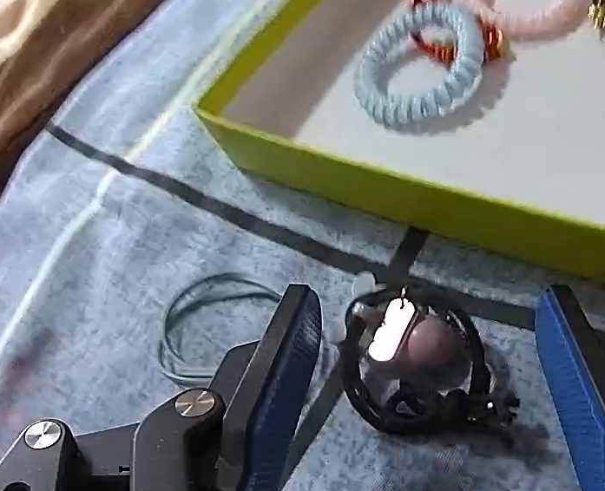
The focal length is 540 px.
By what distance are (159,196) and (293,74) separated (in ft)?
0.254

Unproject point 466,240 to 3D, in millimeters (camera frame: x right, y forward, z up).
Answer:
(46, 145, 1)

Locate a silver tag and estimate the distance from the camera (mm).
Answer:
(393,330), 131 mm

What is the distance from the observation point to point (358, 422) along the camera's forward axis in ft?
0.455

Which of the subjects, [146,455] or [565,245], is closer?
[146,455]

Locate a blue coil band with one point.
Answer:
[418, 66]

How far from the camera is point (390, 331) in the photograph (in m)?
0.131

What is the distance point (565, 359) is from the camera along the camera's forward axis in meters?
0.089

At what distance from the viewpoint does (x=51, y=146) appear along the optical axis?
0.963 ft

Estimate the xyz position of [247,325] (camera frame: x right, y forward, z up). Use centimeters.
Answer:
(-1.8, 17.1, -2.6)

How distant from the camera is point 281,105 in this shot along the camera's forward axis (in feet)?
0.707

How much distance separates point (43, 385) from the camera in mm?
200

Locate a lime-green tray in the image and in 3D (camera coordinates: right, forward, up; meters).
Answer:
(601, 247), at (0.066, 0.106, -0.002)

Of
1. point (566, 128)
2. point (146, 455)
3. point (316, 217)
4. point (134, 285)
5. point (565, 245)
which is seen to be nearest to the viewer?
point (146, 455)

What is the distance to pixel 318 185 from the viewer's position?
0.172 metres

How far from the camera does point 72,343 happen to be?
0.204 m

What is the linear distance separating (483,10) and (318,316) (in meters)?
0.148

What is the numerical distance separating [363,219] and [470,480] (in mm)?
88

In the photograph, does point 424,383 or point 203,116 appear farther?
point 203,116
